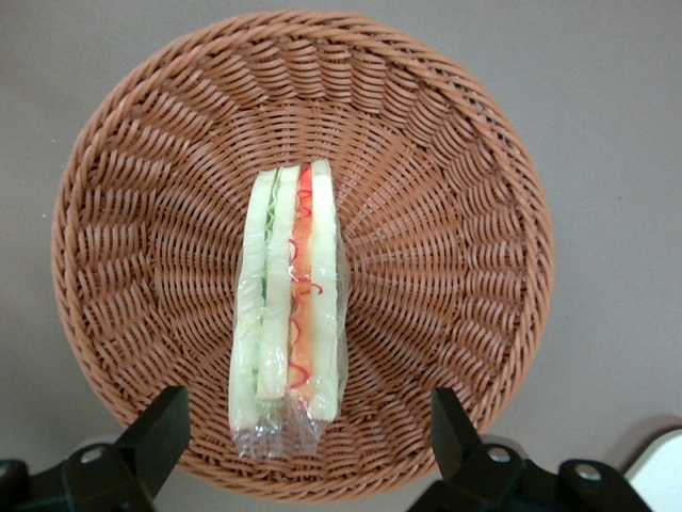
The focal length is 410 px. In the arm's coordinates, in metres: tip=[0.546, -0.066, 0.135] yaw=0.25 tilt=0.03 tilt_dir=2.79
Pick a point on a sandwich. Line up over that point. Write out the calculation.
Sandwich: at (287, 320)
Where the gripper would land: (317, 374)
Error right in the picture: about -0.014 m
Error up in the picture: about 0.020 m
Picture right, in the arm's axes = (cos(yaw), sin(yaw)) = (cos(0.25), sin(0.25)) = (0.969, 0.247)
Picture up, in the arm's axes = (-sin(yaw), cos(yaw)) = (-0.247, 0.969)
Move = error right * picture right + error up * picture up = -0.014 * (0.969, 0.247) + 0.020 * (-0.247, 0.969) = (-0.019, 0.016) m
New position = tip + move = (0.546, -0.066) + (-0.019, 0.016) = (0.527, -0.050) m
Length of the move = sqrt((-0.019)^2 + 0.016^2) = 0.025 m
Already lined up (within 0.02 m)? 0.025 >= 0.02, so no
